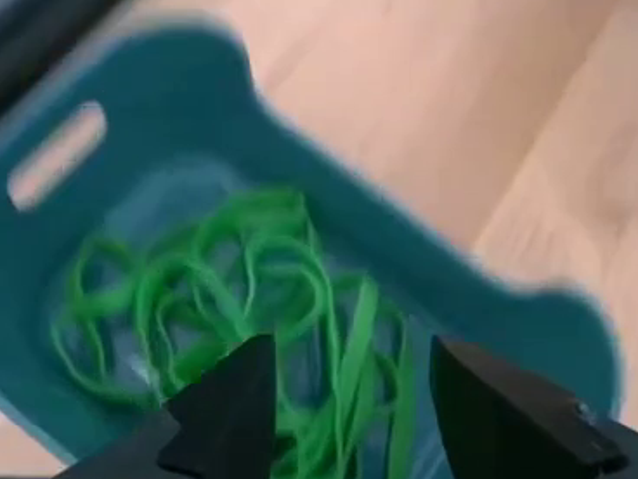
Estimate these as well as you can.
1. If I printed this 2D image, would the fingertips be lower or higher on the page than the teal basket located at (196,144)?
Lower.
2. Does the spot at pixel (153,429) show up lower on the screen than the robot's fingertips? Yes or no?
Yes.
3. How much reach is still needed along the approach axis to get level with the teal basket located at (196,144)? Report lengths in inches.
3.4
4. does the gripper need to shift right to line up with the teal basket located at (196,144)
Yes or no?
No.
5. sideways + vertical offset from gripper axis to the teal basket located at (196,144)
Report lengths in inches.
1.8 left / 1.2 up
